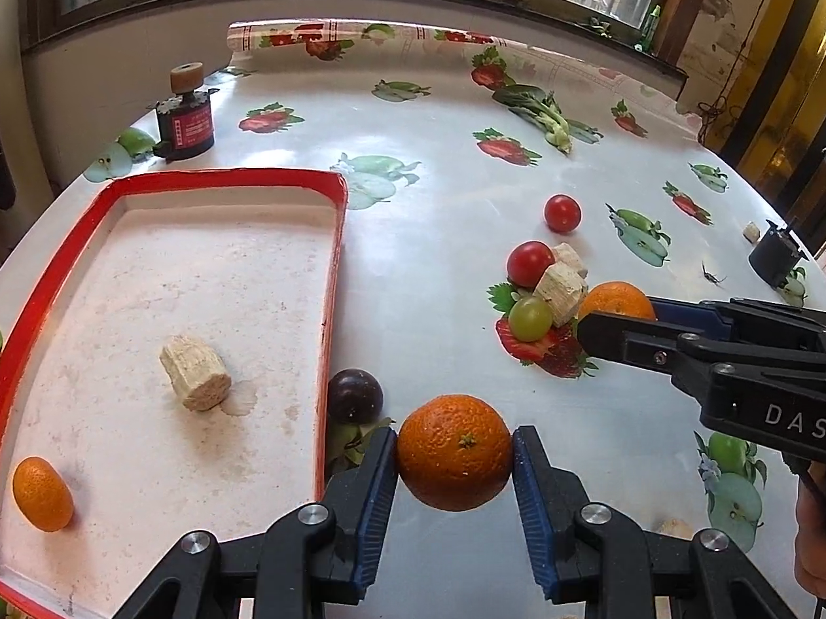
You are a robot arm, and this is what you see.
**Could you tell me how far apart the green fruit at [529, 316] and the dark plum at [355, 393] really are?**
It comes to 11.1 cm.

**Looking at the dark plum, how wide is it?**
Somewhere near 2.6 cm.

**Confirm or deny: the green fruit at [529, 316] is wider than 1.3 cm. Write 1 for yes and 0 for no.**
1

